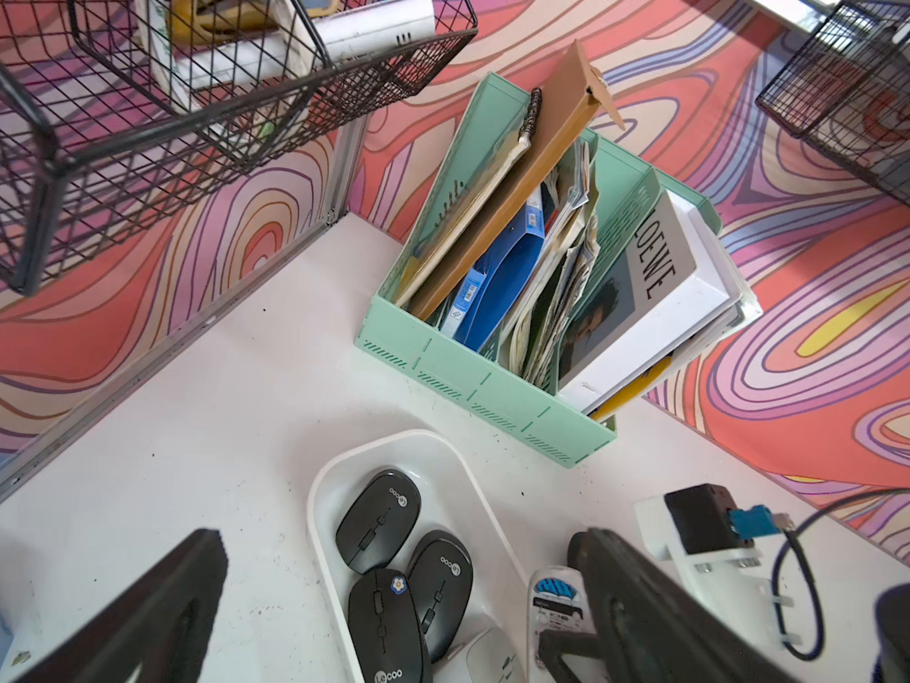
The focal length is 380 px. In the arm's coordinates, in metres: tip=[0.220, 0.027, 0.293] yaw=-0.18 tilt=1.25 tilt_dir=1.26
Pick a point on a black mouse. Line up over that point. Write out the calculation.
Black mouse: at (377, 522)
Where the gripper would land: (268, 663)
Gap right in the image ~ 0.073 m
Gap up in the image ~ 0.094 m
Image right, in the arm's axes = (cos(yaw), sin(yaw)) = (cos(-0.18), sin(-0.18)) = (0.984, -0.179)
Image up, in the arm's axes = (-sin(yaw), cos(yaw)) = (0.179, 0.984)
Move = gap right * image right + gap up * image up = 0.073 * (0.984, -0.179) + 0.094 * (0.179, 0.984) = (0.089, 0.079) m
New position = tip + move = (0.220, 0.027) + (0.089, 0.079) = (0.309, 0.106) m
Distance to move = sqrt(0.089**2 + 0.079**2) = 0.119 m
Already lined up (within 0.02 m)? 0.119 >= 0.02, so no
